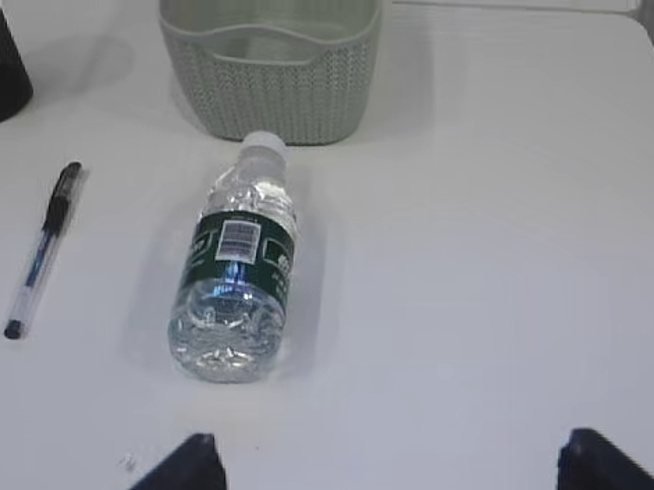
**Question:** Which object, the bottle or the pen, has more distance to the camera?
**Answer:** Probably the pen.

**Question:** Does the bottle have a width larger than 4.4 cm?
**Answer:** Yes.

**Question:** What's the straight distance from the pen at (x=60, y=202) over to the basket at (x=283, y=68)? A rough figure will do.
**Answer:** roughly 18 cm

**Question:** how far away is the basket at (x=283, y=68) from the camera in this shot
A rough figure will do.
**Answer:** About 46 cm from the camera.

